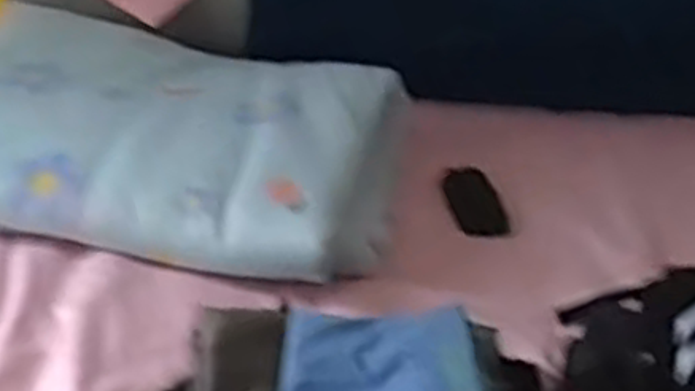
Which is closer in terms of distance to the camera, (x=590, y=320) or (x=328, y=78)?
(x=590, y=320)

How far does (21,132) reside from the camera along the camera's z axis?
98.1 cm

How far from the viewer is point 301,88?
107.6 centimetres

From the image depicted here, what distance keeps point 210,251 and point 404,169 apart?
0.295 meters

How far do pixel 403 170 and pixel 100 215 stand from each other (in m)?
0.351

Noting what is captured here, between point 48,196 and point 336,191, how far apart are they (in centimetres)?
26.5

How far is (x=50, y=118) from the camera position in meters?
0.992

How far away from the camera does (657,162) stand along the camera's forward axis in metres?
1.240

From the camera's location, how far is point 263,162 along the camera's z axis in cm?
92.7

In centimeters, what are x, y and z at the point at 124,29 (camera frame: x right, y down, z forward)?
(-26.7, -19.9, 118.9)

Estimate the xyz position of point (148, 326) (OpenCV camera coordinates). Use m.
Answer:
(-0.163, 0.108, 0.831)

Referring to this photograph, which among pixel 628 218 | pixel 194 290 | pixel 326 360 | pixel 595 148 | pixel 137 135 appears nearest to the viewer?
pixel 326 360

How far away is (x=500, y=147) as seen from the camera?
3.910ft

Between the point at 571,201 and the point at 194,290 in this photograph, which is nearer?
the point at 194,290

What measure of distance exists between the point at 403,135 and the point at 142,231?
0.358m

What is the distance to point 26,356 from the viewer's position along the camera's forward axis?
0.793 m

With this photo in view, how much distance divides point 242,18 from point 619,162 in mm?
478

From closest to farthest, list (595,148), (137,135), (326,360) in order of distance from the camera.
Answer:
(326,360) < (137,135) < (595,148)

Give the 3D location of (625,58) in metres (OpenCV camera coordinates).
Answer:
(0.346, -0.175, 1.326)

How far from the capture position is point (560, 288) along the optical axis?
3.183 ft

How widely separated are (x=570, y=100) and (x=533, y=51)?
7.9 centimetres

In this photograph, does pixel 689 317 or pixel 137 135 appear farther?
pixel 137 135

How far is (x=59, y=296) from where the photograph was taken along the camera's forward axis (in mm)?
868
